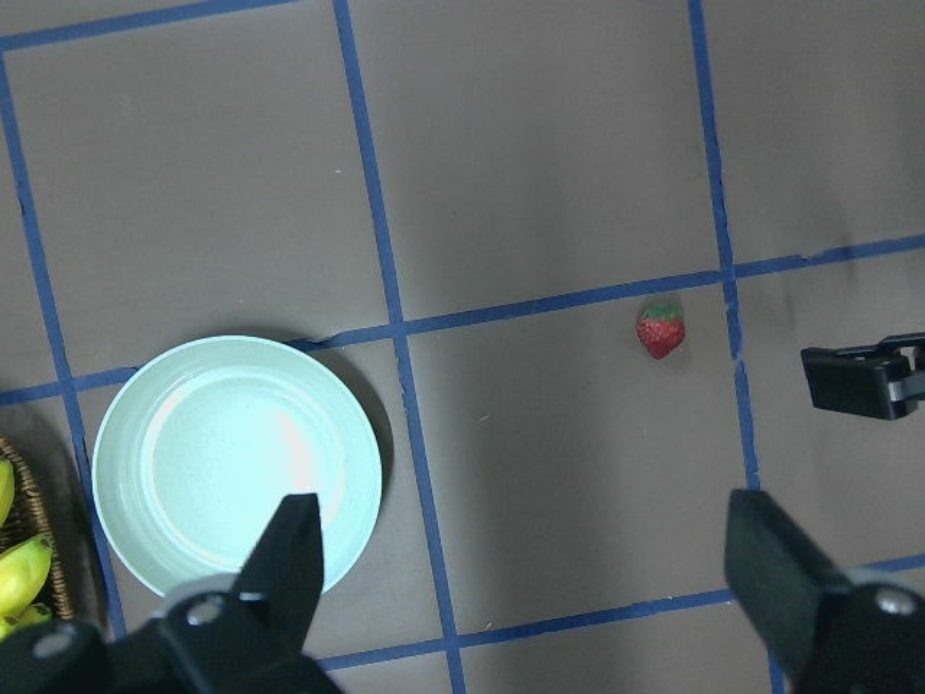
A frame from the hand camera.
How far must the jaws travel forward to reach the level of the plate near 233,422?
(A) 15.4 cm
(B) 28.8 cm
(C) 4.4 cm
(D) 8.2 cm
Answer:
(B) 28.8 cm
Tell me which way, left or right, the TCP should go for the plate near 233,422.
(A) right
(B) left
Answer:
(B) left
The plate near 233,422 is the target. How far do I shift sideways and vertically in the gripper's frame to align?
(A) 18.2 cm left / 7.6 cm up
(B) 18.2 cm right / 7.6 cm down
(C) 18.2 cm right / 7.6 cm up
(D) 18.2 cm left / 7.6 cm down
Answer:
(D) 18.2 cm left / 7.6 cm down
